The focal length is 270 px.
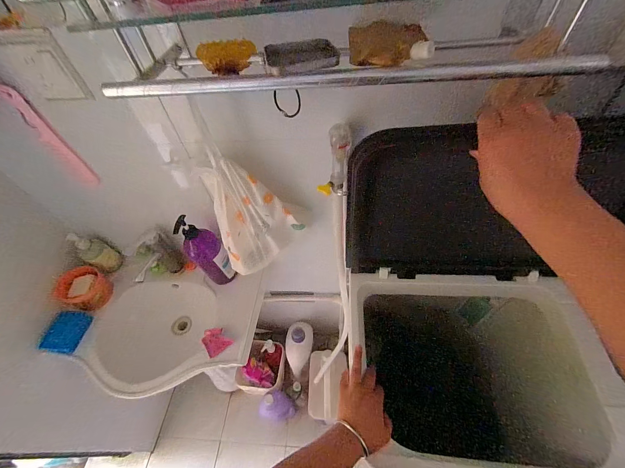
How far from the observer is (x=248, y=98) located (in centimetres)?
50.7

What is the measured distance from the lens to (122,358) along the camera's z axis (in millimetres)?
827

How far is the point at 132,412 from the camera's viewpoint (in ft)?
4.05

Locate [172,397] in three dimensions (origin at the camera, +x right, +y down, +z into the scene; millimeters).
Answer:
(-707, 824, 1359)

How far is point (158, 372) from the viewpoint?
2.952ft

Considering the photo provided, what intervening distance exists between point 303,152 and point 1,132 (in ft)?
2.07

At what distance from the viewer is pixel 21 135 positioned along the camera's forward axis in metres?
0.59

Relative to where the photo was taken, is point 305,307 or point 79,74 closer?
point 79,74

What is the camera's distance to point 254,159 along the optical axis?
0.58 m

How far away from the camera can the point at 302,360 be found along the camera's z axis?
1.24 meters

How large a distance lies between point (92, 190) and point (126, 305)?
0.35m

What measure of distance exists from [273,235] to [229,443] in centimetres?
114.0

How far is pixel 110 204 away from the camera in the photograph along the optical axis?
827 millimetres

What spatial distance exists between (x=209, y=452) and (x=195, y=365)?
81.8 cm

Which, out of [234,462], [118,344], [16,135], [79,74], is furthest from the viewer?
[234,462]

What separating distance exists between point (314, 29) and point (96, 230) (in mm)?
843

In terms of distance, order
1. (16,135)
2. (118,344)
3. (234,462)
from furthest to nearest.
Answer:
(234,462), (118,344), (16,135)

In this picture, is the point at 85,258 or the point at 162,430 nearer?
the point at 85,258

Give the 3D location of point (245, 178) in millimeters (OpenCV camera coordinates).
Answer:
(-140, -116, 563)

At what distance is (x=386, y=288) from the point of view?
0.65 metres

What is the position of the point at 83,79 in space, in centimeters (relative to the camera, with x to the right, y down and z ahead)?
(-42.9, -28.9, 50.4)

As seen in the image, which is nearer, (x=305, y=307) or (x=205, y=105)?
(x=205, y=105)

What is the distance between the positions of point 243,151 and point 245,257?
265 mm
